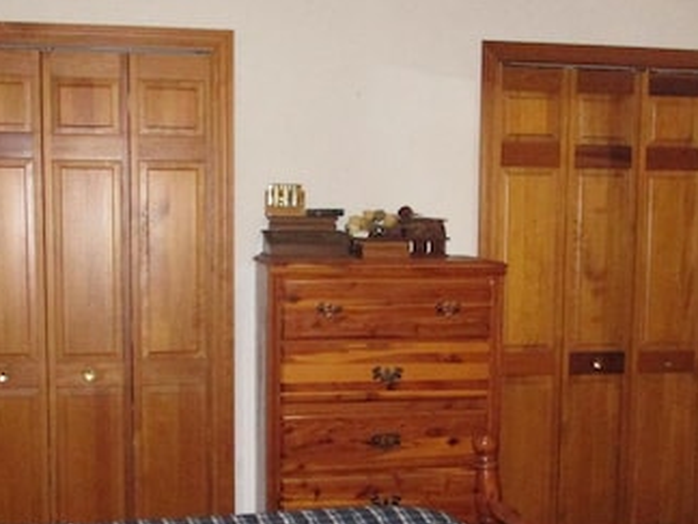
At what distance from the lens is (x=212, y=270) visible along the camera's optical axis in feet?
13.6

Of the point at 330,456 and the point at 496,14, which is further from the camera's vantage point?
the point at 496,14

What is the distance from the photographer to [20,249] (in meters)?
4.03

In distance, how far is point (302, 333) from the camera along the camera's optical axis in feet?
12.0

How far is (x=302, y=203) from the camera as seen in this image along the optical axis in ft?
13.3

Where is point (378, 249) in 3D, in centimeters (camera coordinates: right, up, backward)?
(10, 4, -382)

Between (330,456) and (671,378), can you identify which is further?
(671,378)

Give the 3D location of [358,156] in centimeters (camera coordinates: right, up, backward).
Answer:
(4, 39, -424)

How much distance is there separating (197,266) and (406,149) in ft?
2.94

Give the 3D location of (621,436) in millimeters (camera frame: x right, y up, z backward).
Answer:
(1105, -707, -4512)

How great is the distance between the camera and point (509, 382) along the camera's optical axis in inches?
173

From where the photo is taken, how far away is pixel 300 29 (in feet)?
13.7

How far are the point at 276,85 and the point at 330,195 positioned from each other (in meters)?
0.44

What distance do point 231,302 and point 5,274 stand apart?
0.81 m

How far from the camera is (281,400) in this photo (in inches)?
143

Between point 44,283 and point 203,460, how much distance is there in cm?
87

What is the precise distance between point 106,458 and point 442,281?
1422 mm

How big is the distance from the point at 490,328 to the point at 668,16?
5.22ft

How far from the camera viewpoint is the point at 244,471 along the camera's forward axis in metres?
4.18

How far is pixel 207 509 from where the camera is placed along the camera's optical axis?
4180mm
